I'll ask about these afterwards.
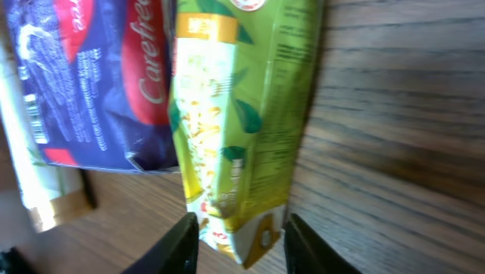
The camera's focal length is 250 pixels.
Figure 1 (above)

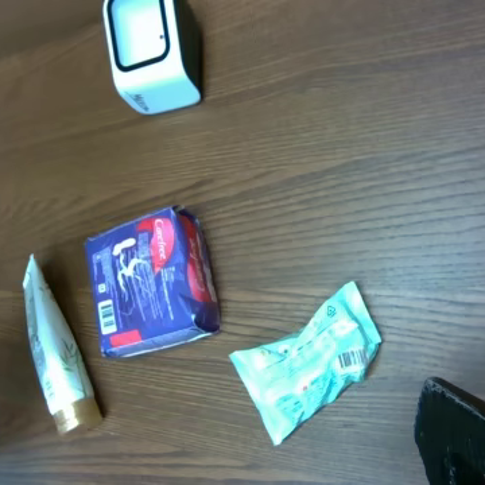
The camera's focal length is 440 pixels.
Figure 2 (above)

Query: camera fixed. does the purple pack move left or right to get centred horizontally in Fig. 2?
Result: right
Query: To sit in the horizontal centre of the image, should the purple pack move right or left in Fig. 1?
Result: right
